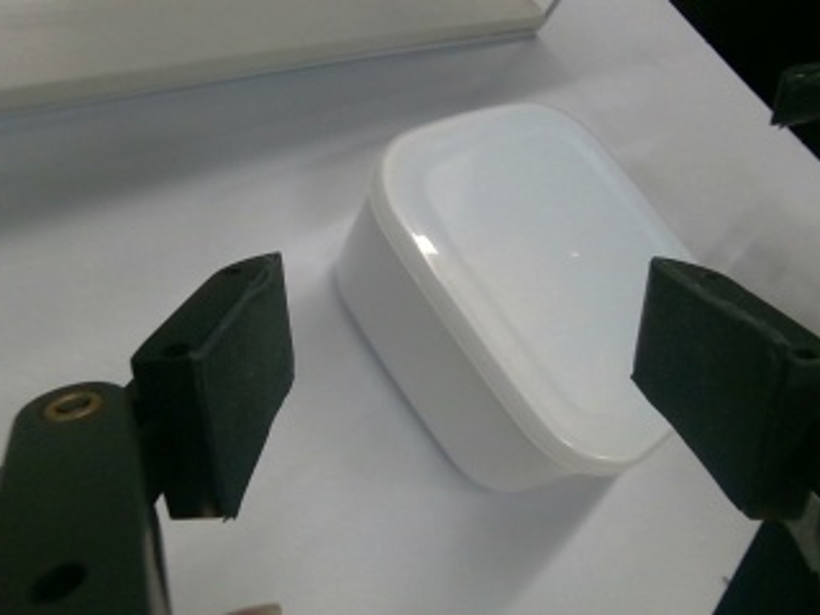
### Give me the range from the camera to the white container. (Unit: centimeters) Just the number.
17.8

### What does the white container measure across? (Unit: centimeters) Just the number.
11.8

